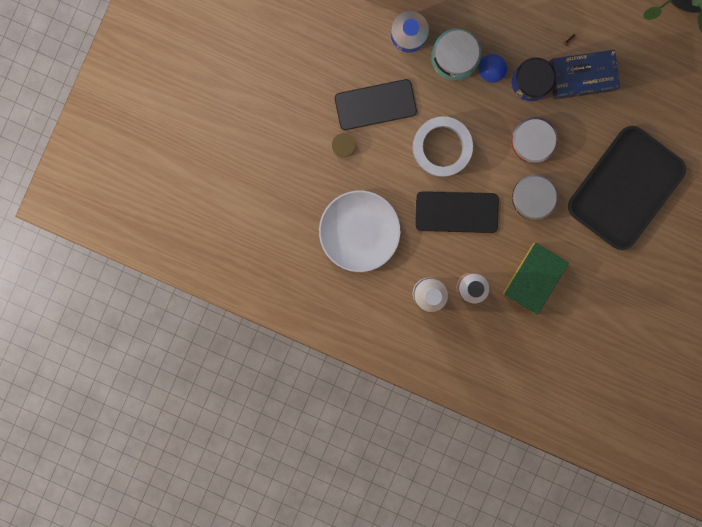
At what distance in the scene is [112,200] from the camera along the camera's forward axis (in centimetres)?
386.0

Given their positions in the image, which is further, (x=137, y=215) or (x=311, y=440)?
(x=311, y=440)

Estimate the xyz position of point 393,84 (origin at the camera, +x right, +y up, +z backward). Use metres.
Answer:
(0.080, 0.336, -3.849)

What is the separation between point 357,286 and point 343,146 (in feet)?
0.869

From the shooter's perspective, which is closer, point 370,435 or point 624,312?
point 624,312

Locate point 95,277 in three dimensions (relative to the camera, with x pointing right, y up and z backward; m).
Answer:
(-0.578, -0.032, -4.628)

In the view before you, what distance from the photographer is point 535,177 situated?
3.824 metres

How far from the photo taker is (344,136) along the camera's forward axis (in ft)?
12.578

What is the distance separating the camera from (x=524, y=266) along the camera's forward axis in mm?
3822

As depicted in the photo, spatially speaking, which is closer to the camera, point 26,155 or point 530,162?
point 530,162

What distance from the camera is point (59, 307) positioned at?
15.186 ft

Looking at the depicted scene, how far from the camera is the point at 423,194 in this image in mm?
3851

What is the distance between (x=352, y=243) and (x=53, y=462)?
1.139 metres

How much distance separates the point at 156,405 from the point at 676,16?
5.010 feet

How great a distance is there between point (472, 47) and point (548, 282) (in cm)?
46.2

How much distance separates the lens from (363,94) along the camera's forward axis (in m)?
3.849

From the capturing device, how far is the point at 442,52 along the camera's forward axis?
12.261 feet

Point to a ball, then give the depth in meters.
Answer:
(493,68), 3.803 meters
